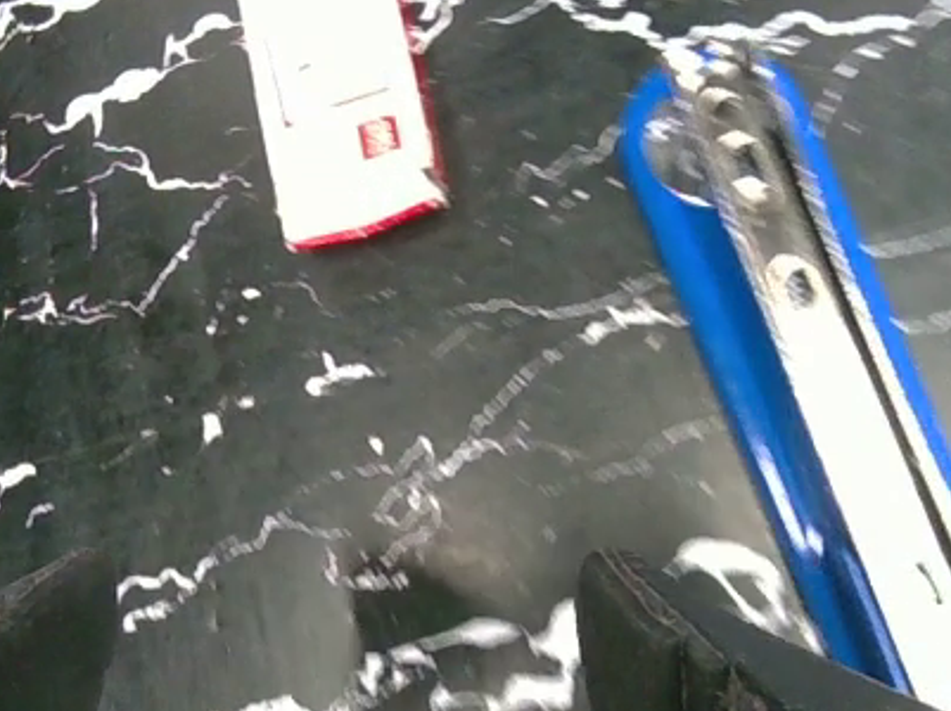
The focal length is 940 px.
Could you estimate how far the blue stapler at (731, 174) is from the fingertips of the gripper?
About 10.0 cm straight-line.

